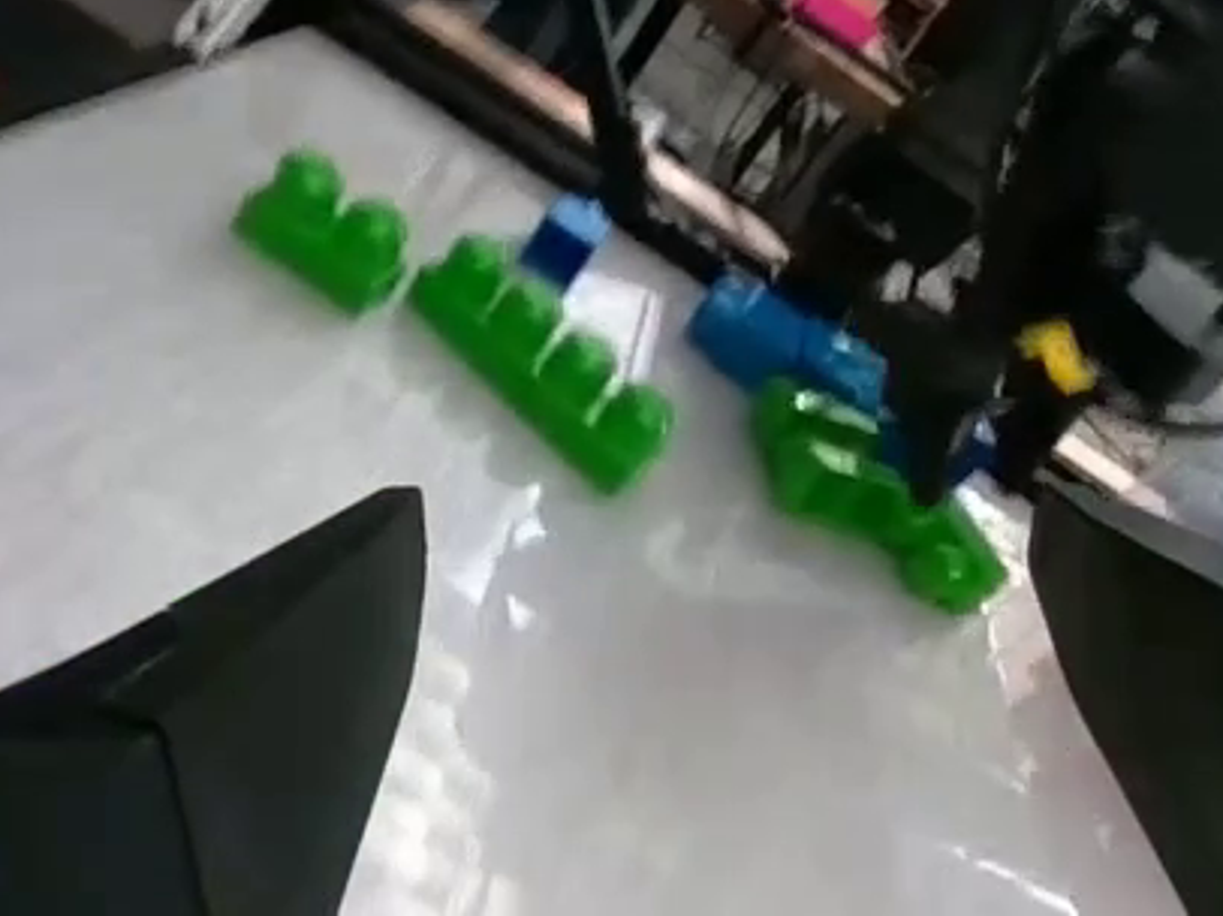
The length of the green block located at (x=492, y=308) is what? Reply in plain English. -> End to end, the green block located at (x=492, y=308) spans about 12.3 cm.
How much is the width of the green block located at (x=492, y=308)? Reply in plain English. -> The breadth of the green block located at (x=492, y=308) is about 4.0 cm.
